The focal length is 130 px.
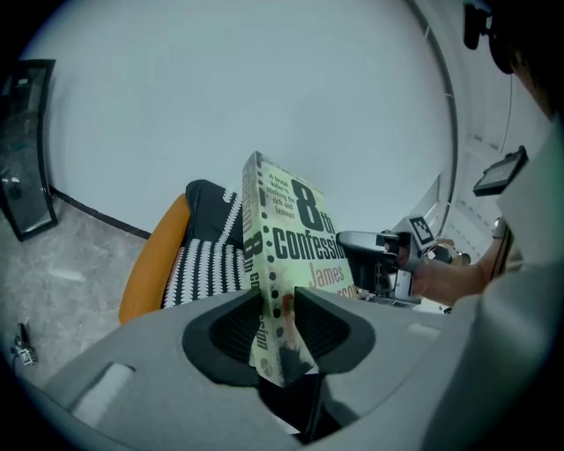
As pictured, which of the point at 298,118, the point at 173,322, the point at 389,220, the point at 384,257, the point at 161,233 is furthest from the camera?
the point at 389,220

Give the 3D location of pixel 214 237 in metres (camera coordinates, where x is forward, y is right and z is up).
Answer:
(0.755, -0.408, -0.079)

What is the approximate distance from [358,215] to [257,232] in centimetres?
128.3

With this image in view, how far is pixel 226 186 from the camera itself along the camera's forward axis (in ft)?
2.326

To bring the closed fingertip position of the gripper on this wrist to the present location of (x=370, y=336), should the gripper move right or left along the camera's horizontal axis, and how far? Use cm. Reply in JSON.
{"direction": "right", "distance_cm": 3.3}

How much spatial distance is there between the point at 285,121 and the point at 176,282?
915 mm

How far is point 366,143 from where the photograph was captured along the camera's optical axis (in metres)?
0.736

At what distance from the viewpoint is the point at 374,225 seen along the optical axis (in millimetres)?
1342

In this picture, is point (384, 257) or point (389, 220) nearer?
point (384, 257)

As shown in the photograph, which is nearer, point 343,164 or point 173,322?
point 173,322

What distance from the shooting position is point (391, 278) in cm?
17.6

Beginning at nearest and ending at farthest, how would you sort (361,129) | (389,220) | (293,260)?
(293,260), (361,129), (389,220)

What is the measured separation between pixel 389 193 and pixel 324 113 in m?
1.032

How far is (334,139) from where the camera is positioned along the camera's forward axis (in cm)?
68.8

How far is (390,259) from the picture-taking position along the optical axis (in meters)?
0.184

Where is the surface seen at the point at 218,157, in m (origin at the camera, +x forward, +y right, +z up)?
(0.608, -0.325, 0.349)

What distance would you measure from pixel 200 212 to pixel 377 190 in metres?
1.378

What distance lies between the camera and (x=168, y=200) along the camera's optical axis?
25.55 inches

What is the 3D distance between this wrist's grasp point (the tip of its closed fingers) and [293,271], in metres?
0.018

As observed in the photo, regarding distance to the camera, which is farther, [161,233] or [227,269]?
[227,269]

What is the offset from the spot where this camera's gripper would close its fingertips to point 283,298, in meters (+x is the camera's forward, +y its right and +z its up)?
(0.002, -0.007, -0.014)

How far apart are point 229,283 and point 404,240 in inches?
27.20

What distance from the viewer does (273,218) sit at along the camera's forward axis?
13.5cm

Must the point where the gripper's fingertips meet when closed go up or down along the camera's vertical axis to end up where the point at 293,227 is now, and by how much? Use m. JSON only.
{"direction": "up", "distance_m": 0.050}

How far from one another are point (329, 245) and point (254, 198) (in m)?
0.115

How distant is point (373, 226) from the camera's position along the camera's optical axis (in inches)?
53.26

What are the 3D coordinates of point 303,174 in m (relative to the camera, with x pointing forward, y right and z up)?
(0.792, 0.135, 0.309)
